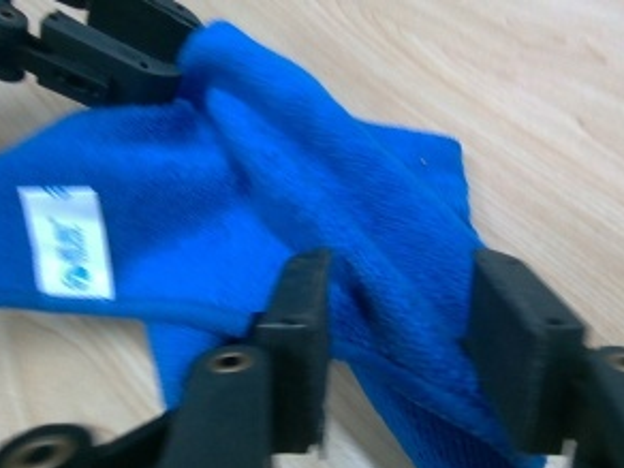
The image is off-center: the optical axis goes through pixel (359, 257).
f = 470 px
Please provide the camera-relative position of the small white label as an (x, y, z) triple in inches, using the convention x right, y down, z forward.
[-3.8, -0.5, 6.0]
